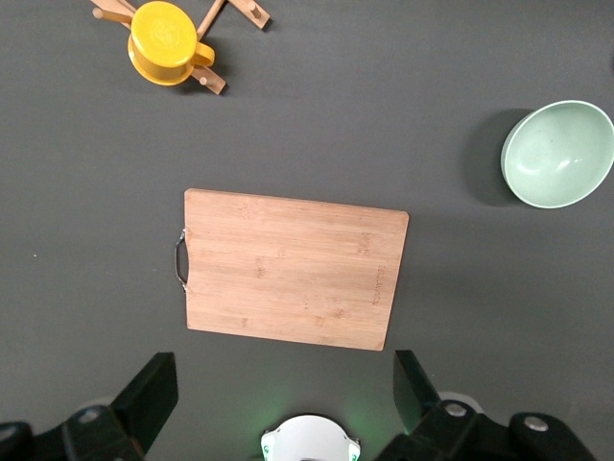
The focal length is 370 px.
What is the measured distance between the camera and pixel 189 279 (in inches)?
23.39

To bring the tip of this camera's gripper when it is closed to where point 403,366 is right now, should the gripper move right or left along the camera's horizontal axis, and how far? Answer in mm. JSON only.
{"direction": "right", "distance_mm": 44}

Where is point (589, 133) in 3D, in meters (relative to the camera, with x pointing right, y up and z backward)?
(0.360, 0.130, -0.474)

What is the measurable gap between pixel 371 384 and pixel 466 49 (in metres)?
0.54

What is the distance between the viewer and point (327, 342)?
619 millimetres

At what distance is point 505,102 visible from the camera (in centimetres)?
49.7

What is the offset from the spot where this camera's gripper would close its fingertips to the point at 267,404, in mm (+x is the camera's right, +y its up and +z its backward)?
(-68, -250, -515)

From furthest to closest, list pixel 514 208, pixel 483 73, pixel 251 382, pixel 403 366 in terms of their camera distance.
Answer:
pixel 251 382 → pixel 514 208 → pixel 483 73 → pixel 403 366

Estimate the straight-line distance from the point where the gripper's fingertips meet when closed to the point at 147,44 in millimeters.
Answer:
383

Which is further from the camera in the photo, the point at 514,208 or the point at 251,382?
the point at 251,382

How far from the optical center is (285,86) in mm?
504

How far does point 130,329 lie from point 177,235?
0.20m

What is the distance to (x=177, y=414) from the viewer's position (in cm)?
69.7

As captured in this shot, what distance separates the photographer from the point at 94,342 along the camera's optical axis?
2.144 ft

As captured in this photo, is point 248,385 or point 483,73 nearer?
point 483,73

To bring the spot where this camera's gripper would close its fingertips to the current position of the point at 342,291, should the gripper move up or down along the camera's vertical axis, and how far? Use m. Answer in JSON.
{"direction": "down", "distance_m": 0.027}

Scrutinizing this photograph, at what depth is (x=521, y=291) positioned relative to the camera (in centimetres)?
58.3

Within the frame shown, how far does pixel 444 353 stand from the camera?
62.6cm

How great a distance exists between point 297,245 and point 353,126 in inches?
7.47

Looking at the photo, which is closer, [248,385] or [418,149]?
[418,149]

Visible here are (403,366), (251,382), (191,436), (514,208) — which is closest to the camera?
(403,366)

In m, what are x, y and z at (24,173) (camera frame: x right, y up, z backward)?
(-0.434, 0.093, -0.560)

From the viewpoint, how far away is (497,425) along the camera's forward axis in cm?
10.7

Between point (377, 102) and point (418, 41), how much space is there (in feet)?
0.29

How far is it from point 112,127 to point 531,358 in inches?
29.81

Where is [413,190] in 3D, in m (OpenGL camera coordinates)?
(0.150, 0.064, -0.541)

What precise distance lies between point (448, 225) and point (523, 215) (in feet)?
0.36
